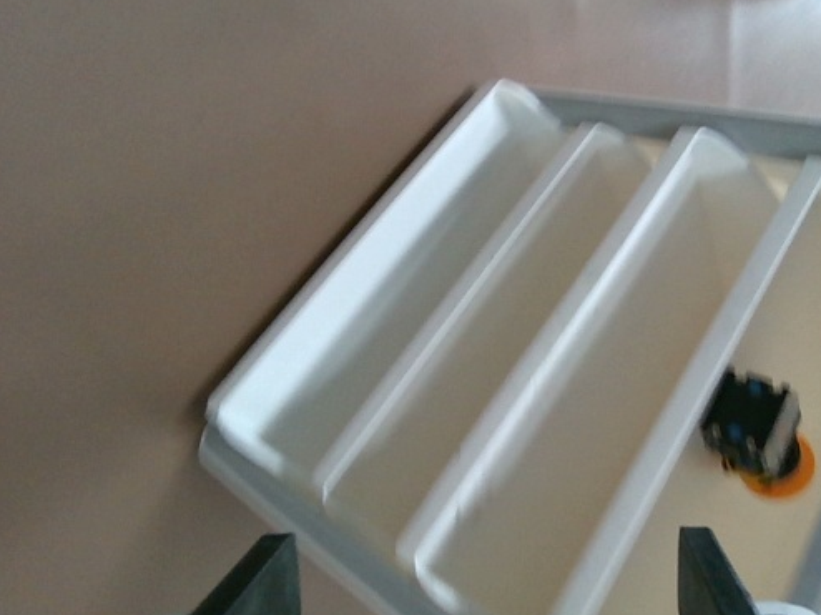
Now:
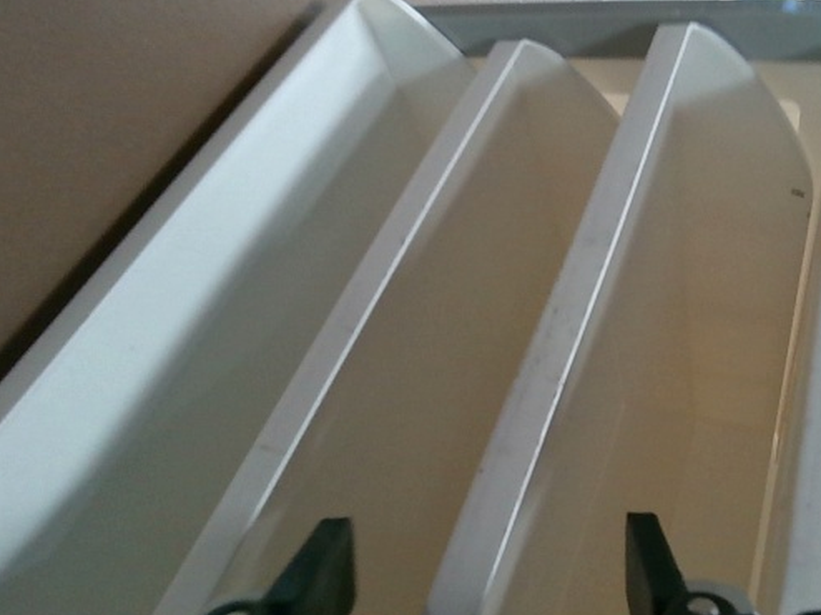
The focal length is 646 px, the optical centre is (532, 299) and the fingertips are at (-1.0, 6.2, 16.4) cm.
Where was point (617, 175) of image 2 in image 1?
[617, 235]
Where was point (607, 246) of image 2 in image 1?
[597, 282]
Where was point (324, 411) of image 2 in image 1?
[436, 356]
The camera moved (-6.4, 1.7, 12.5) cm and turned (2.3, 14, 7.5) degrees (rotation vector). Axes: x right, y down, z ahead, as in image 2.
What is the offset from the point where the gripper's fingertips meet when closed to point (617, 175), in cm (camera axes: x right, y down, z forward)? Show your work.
Same point in image 1: (617, 235)
Lens distortion: small
With the camera's turn undone = (617, 235) rotated by (-2.3, -14, -7.5) degrees = (451, 261)
Shift in x = 451 − 617 = -166 px
Pixels from centre = 451 − 532 = -81 px
Depth = (focal length × move right − pixels from centre × move ahead) ÷ shift = (646 × (-6.4) − (-81) × 12.5) ÷ (-166) = (-4134.4 − (-1012.5)) ÷ (-166) = -3121.9 ÷ (-166) = 18.8 cm
Right of the camera = (x − centre x) × depth ÷ focal length = (617 − 532) × 18.8 ÷ 646 = 2.5 cm
Down from the camera = (y − centre y) × depth ÷ focal length = (175 − 299) × 18.8 ÷ 646 = -3.6 cm
Offset = (right, down, depth) − fingertips = (2.5, -3.6, 18.8) − (-1.0, 6.2, 16.4) = (3.5, -9.8, 2.4) cm
Would closing now pinch that exact spot? no
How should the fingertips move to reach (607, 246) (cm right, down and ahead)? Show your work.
Same point in image 1: (597, 282)
Lens distortion: small
With the camera's turn undone = (597, 282) rotated by (-2.3, -14, -7.5) degrees = (438, 310)
Shift in x = 438 − 607 = -169 px
Pixels from centre = 438 − 532 = -94 px
Depth = (focal length × move right − pixels from centre × move ahead) ÷ shift = (646 × (-6.4) − (-94) × 12.5) ÷ (-169) = (-4134.4 − (-1175)) ÷ (-169) = -2959.4 ÷ (-169) = 17.5 cm
Right of the camera = (x − centre x) × depth ÷ focal length = (607 − 532) × 17.5 ÷ 646 = 2.0 cm
Down from the camera = (y − centre y) × depth ÷ focal length = (246 − 299) × 17.5 ÷ 646 = -1.4 cm
Offset = (right, down, depth) − fingertips = (2.0, -1.4, 17.5) − (-1.0, 6.2, 16.4) = (3.0, -7.6, 1.1) cm
Would closing now pinch that exact spot? no
